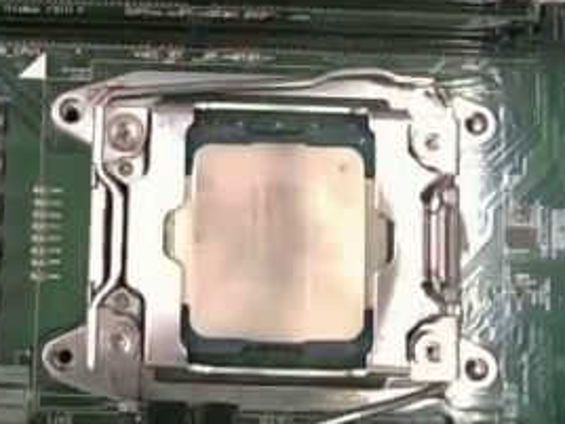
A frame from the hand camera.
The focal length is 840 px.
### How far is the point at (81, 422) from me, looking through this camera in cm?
Around 18.9 centimetres

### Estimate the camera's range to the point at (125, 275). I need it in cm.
Around 18.6 centimetres

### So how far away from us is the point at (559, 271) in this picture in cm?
Around 20.9 centimetres

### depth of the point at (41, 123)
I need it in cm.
Around 18.5 centimetres

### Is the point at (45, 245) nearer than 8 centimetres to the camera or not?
No

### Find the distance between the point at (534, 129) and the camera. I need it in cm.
Around 20.7 centimetres

